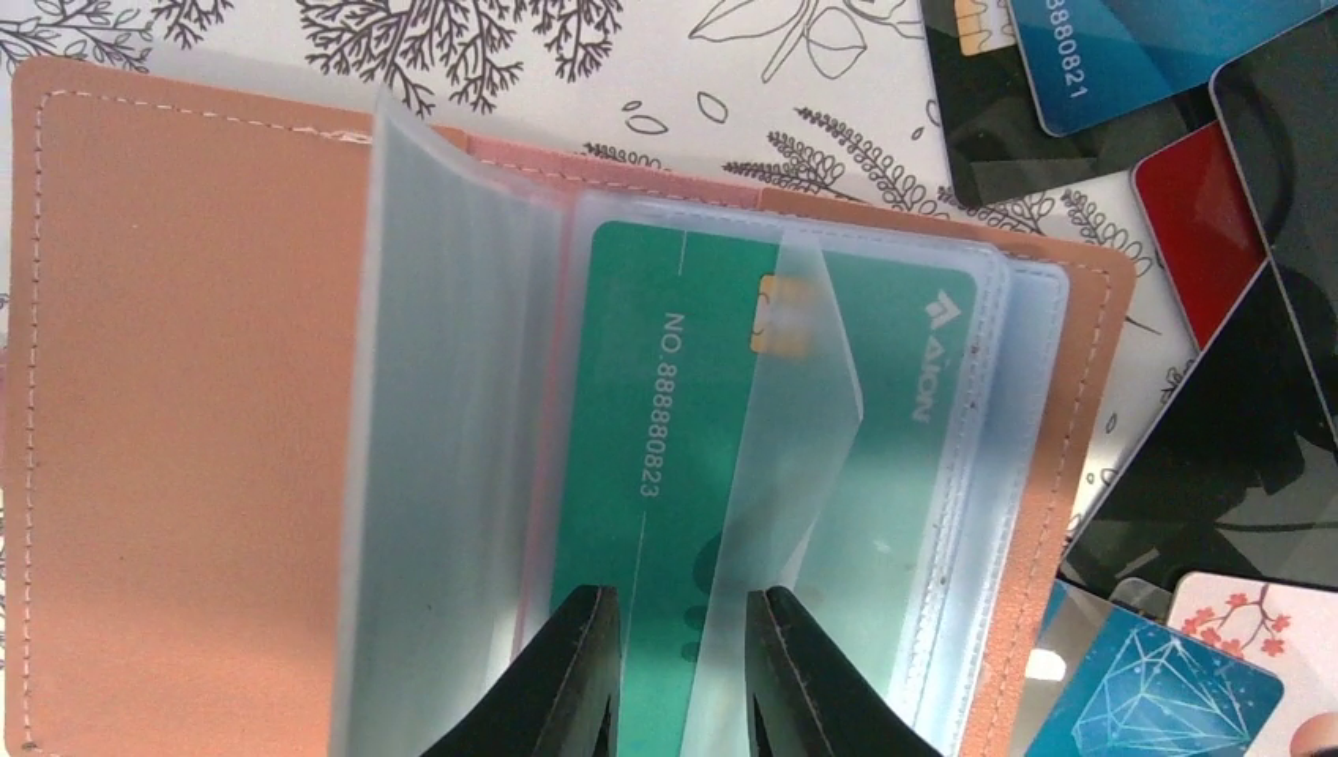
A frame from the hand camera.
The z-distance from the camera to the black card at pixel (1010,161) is 4 inches.
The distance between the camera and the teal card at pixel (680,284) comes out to 4 inches.
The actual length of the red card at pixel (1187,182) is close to 1 inch.
